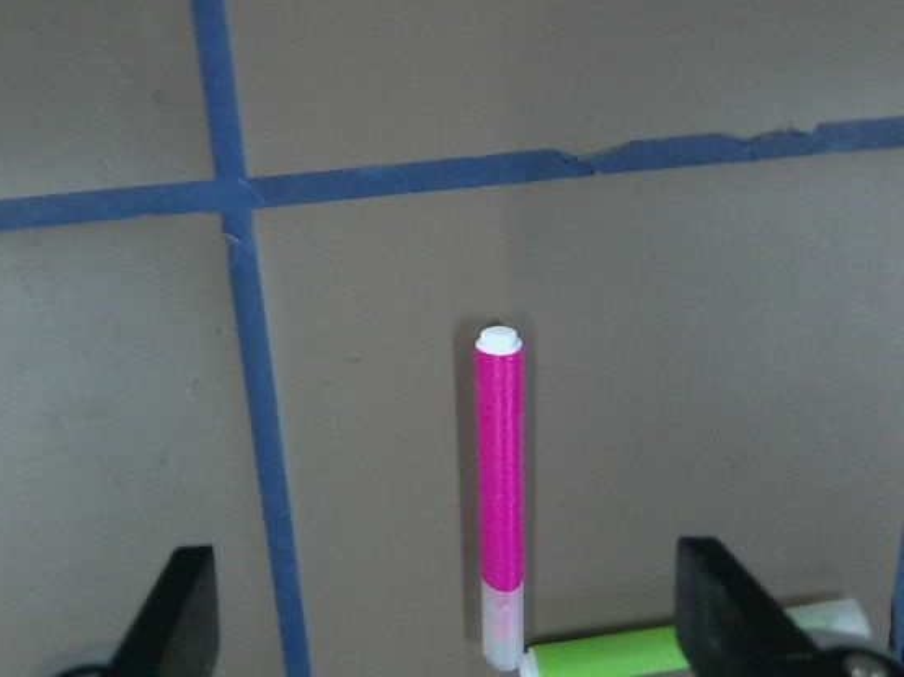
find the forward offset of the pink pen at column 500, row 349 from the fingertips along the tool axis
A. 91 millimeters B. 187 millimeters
A
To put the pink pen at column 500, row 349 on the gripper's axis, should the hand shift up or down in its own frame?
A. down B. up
B
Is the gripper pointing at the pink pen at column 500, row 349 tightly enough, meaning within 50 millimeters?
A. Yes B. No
A
